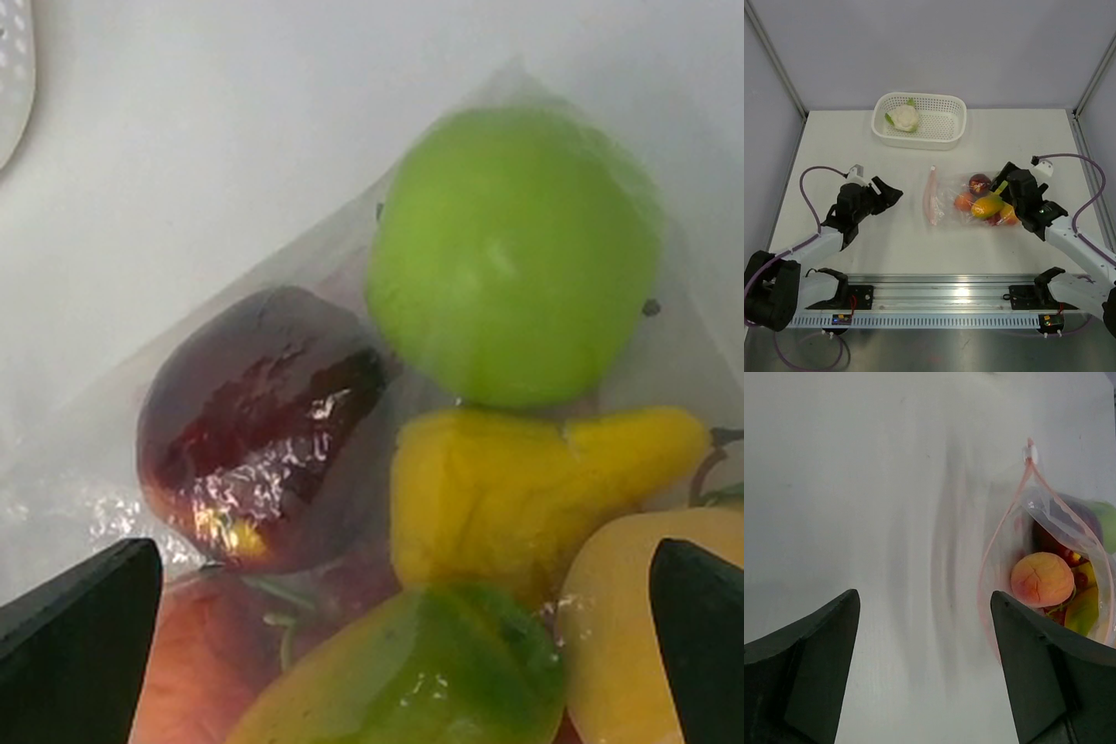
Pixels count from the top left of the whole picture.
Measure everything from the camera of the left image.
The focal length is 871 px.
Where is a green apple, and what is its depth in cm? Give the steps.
Position in the image: (515, 253)
Endpoints: (451, 393), (575, 119)
Apparent span = sqrt((575 - 451)**2 + (393 - 119)**2) = 301 px
True span ~ 7.5 cm
Distance from the camera = focal length * true span / apparent span = 871 * 7.5 / 301 = 21.7 cm
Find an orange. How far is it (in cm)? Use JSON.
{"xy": [621, 652], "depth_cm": 18.0}
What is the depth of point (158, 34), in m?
0.352
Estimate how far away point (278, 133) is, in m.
0.324
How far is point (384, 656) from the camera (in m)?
0.191
